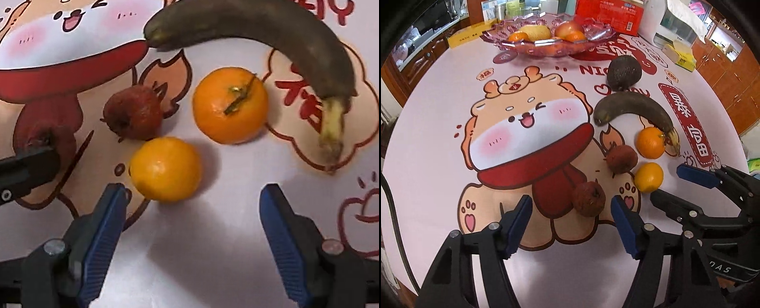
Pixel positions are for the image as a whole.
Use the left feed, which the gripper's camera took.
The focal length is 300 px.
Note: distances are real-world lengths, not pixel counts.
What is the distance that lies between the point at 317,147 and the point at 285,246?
81 mm

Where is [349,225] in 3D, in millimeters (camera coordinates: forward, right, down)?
(137, 84, 41)

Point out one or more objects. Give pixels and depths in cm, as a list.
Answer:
- small citrus (165, 169): 13.3 cm

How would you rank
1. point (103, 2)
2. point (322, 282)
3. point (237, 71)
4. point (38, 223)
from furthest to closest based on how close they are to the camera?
1. point (103, 2)
2. point (38, 223)
3. point (237, 71)
4. point (322, 282)

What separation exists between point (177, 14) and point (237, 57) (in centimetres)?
4.6

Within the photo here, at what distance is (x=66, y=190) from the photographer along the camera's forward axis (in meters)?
0.165

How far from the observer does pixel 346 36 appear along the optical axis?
6.73 inches

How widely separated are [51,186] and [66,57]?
9.7cm

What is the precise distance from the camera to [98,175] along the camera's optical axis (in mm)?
165

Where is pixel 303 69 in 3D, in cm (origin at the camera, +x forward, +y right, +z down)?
(15.4, 6.5, -4.7)

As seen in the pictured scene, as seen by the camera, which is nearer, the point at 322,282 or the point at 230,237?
the point at 322,282

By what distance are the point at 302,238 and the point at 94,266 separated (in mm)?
63

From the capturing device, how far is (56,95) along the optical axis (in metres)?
0.188

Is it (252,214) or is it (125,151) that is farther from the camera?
(125,151)

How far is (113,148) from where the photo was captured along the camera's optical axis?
16.9 centimetres

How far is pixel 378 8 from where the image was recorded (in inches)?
6.87

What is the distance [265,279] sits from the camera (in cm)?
13.6

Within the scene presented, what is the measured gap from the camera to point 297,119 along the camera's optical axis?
0.159 meters
